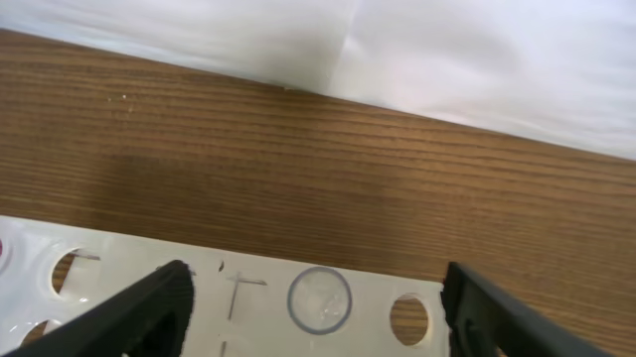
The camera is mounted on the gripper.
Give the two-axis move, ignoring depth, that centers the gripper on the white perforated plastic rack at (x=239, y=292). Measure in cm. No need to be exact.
Roughly 5 cm to the left and 8 cm down.
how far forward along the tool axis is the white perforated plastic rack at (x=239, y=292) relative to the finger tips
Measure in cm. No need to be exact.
Roughly 7 cm.
